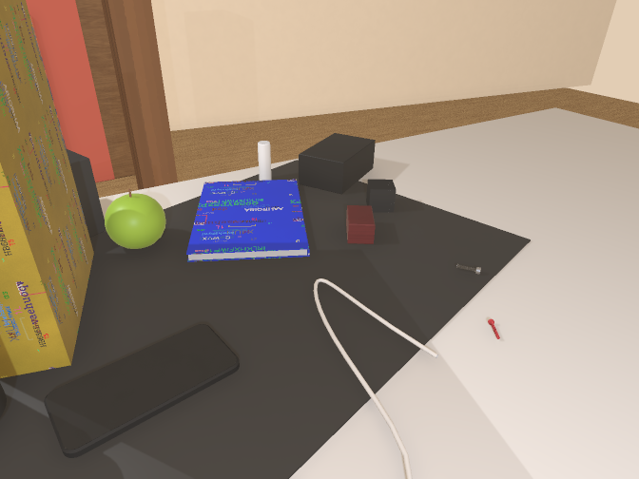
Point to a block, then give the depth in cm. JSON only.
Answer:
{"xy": [381, 195], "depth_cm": 63.3}

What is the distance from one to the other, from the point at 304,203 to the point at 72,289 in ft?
1.094

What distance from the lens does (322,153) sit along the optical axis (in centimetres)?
70.2

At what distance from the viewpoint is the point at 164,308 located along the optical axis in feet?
1.496

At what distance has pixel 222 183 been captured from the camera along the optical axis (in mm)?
695

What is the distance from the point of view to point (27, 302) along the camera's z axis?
1.140ft

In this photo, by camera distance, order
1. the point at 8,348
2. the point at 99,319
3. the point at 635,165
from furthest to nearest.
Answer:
the point at 635,165
the point at 99,319
the point at 8,348

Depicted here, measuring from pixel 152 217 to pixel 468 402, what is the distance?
0.380 meters

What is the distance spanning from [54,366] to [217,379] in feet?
0.460

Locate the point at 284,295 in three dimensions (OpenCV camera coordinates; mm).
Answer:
(-36, 58, 479)

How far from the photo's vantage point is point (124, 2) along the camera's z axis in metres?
1.481

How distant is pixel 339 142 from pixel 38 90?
1.465 feet

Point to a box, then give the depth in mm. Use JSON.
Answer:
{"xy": [336, 162], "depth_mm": 675}

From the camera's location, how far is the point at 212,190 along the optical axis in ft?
2.210

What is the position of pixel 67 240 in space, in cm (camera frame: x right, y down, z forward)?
(-23.9, 0.1, 42.9)

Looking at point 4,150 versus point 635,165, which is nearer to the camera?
point 4,150

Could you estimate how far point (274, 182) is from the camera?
70.1 centimetres

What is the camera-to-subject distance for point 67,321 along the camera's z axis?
393 millimetres
